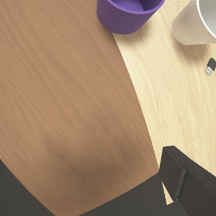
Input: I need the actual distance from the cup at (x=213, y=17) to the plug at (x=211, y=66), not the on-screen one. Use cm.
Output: 8.6 centimeters.
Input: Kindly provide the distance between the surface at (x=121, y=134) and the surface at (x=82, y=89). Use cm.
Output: 9.2 centimeters.
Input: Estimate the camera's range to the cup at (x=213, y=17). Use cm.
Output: 17.9 centimeters.
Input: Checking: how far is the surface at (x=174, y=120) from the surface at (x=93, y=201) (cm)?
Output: 20.5 centimeters.
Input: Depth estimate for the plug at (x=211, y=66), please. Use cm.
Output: 23.4 centimeters.
